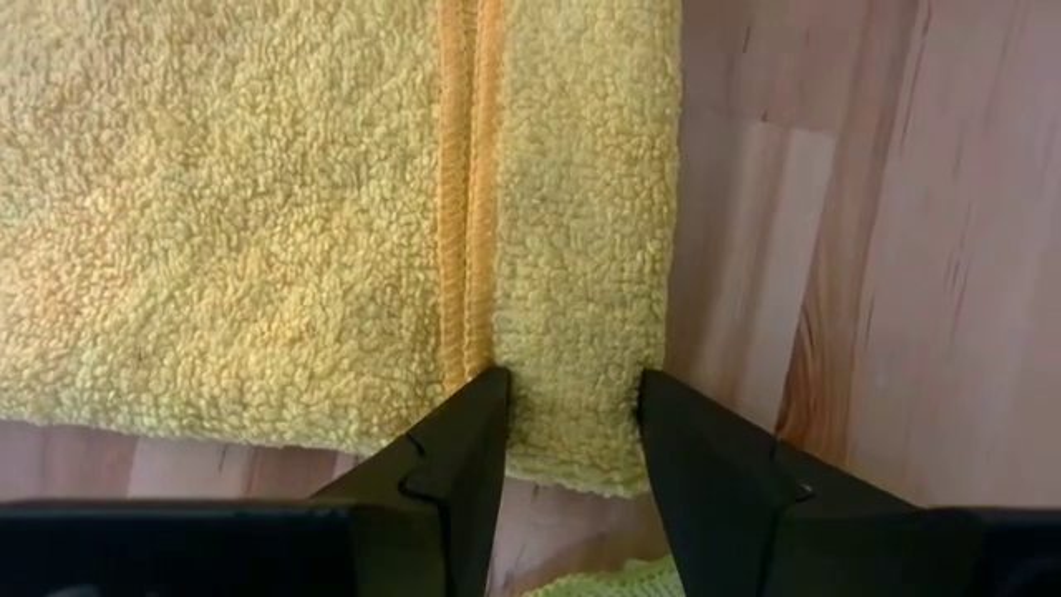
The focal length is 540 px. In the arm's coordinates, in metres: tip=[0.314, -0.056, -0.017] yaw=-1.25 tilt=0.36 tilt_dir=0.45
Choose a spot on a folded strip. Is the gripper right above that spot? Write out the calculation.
Folded strip: at (571, 359)
Where the gripper would land: (584, 396)
Gap right in the picture ≈ -0.003 m
Gap up in the picture ≈ 0.008 m
Picture right, in the arm's axes = (cos(yaw), sin(yaw)) = (cos(-1.25), sin(-1.25)) = (0.315, -0.949)
Picture up, in the arm's axes = (-sin(yaw), cos(yaw)) = (0.949, 0.315)
Move = gap right * picture right + gap up * picture up = -0.003 * (0.315, -0.949) + 0.008 * (0.949, 0.315) = (0.007, 0.005) m
Goal = tip + move = (0.314, -0.056) + (0.007, 0.005) = (0.321, -0.051) m
Distance to move = sqrt(0.007^2 + 0.005^2) = 0.009 m
Lined up (within 0.02 m)? 0.009 < 0.02, so yes
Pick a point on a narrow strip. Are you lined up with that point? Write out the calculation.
Narrow strip: at (571, 216)
Where the gripper would land: (584, 396)
Gap right in the picture ≈ -0.003 m
Gap up in the picture ≈ 0.036 m
Picture right, in the arm's axes = (cos(yaw), sin(yaw)) = (cos(-1.25), sin(-1.25)) = (0.315, -0.949)
Picture up, in the arm's axes = (-sin(yaw), cos(yaw)) = (0.949, 0.315)
Move = gap right * picture right + gap up * picture up = -0.003 * (0.315, -0.949) + 0.036 * (0.949, 0.315) = (0.033, 0.014) m
Goal = tip + move = (0.314, -0.056) + (0.033, 0.014) = (0.347, -0.042) m
Distance to move = sqrt(0.033^2 + 0.014^2) = 0.036 m
Lined up (within 0.02 m)? 0.036 >= 0.02, so no
